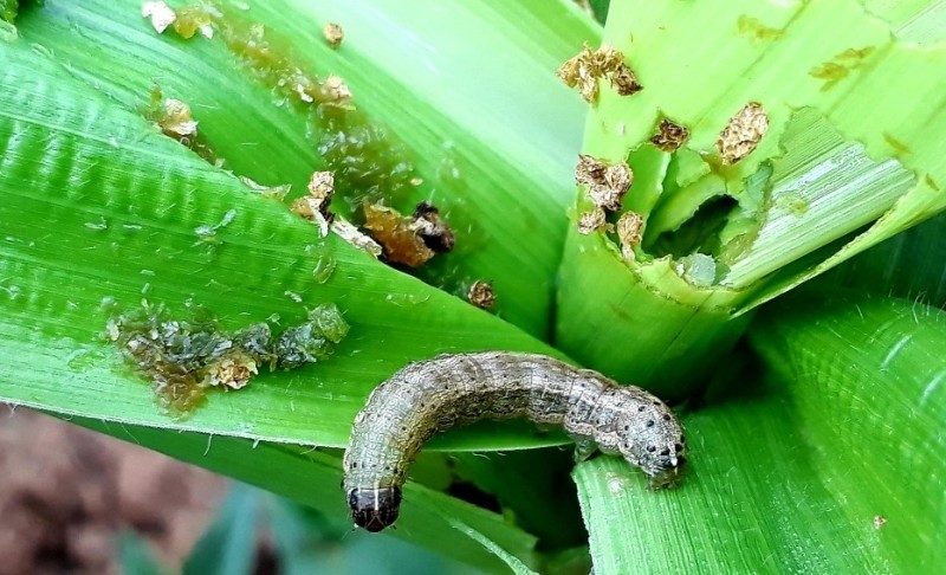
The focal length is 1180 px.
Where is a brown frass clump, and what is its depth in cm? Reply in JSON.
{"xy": [215, 350], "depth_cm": 9.7}
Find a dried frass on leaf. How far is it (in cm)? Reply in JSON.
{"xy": [408, 233], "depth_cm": 10.7}
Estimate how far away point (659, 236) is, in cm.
10.4
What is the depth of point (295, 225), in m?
0.096
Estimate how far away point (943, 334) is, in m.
0.093
